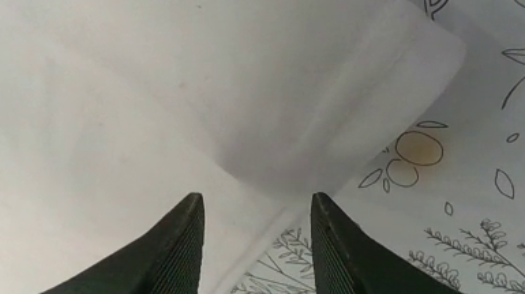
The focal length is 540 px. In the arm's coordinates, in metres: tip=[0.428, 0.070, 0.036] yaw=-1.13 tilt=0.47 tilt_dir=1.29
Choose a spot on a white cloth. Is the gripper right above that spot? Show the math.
White cloth: at (83, 33)
Spot straight below the gripper: (282, 160)
Gap right in the picture ≈ -0.067 m
Gap up in the picture ≈ 0.033 m
Picture right, in the arm's axes = (cos(yaw), sin(yaw)) = (cos(-1.13), sin(-1.13)) = (0.427, -0.904)
Picture up, in the arm's axes = (-sin(yaw), cos(yaw)) = (0.904, 0.427)
Move = gap right · picture right + gap up · picture up = -0.067 · (0.427, -0.904) + 0.033 · (0.904, 0.427) = (0.001, 0.075) m
Goal = tip + move = (0.428, 0.070) + (0.001, 0.075) = (0.429, 0.145) m
Distance to move = √(0.001² + 0.075²) = 0.075 m
Lined up (within 0.02 m)? 0.075 ≥ 0.02, so no
